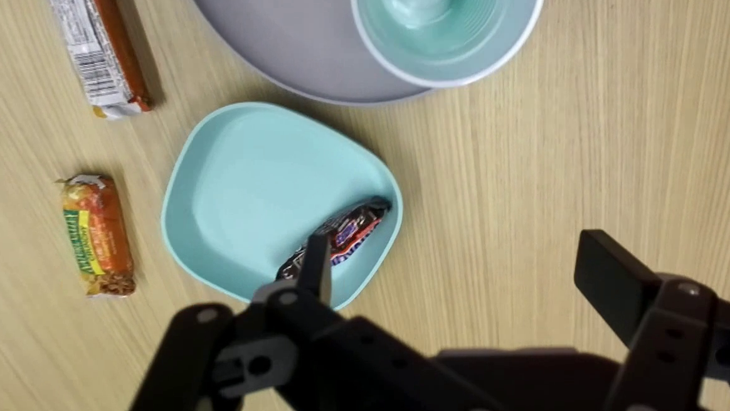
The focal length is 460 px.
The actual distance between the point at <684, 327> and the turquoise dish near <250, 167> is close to 35 centimeters.
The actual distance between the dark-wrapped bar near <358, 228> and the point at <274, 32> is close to 17 centimeters.
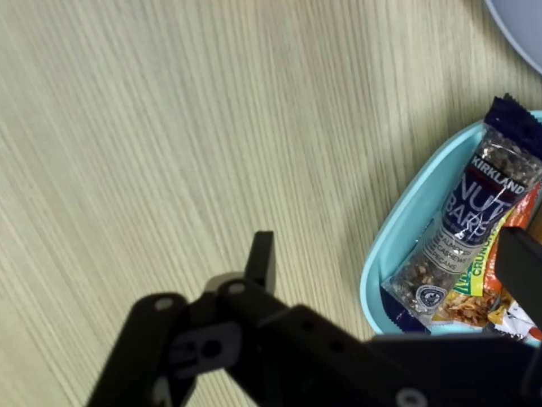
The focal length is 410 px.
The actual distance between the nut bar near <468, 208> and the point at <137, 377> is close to 19 centimeters.
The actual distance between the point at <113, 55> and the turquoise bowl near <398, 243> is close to 21 centimeters.
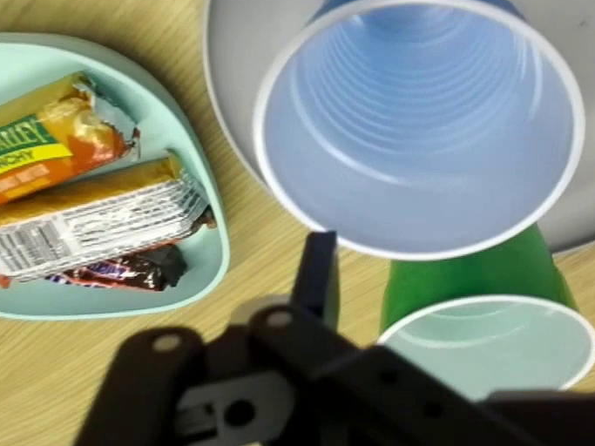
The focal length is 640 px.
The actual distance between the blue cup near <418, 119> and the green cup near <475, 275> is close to 6 centimeters.
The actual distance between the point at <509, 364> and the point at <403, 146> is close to 12 centimeters.
